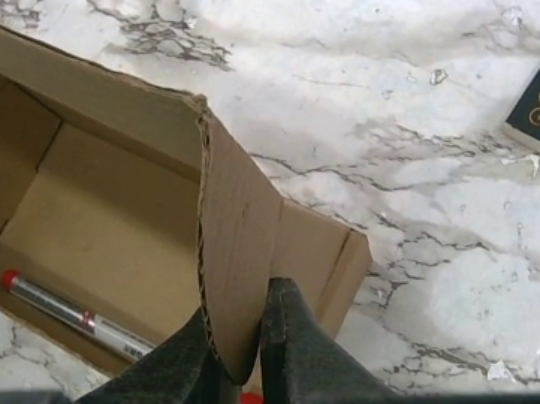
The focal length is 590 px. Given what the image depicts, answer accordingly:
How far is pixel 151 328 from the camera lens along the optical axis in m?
0.263

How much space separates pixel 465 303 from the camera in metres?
0.243

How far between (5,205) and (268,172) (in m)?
0.125

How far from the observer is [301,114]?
28.4 centimetres

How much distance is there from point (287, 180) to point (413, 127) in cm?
6.2

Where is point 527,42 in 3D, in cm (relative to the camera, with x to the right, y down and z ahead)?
(11.8, -7.3, 26.8)

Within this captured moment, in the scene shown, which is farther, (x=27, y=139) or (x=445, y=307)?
(x=27, y=139)

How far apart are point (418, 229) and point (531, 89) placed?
78 mm

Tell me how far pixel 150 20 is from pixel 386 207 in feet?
0.540

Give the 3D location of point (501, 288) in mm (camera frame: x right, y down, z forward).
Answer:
(96, 36, 241)

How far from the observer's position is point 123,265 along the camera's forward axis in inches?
10.58

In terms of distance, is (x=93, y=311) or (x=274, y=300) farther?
(x=93, y=311)

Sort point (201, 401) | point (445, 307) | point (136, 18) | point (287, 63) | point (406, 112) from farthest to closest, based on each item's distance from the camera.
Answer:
point (136, 18) > point (287, 63) > point (406, 112) > point (445, 307) > point (201, 401)

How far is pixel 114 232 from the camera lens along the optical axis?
0.895 ft

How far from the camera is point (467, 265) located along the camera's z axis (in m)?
0.247

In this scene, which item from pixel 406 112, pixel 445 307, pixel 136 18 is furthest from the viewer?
pixel 136 18

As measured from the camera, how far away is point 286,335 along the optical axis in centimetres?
10.1

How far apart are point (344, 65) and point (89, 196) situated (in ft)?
0.452

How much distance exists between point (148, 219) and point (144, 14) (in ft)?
0.398

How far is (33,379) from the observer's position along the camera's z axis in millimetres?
278

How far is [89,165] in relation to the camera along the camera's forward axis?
0.285m

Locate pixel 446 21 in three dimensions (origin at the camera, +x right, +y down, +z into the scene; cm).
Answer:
(8.4, -8.6, 28.0)

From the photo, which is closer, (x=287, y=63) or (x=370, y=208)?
(x=370, y=208)
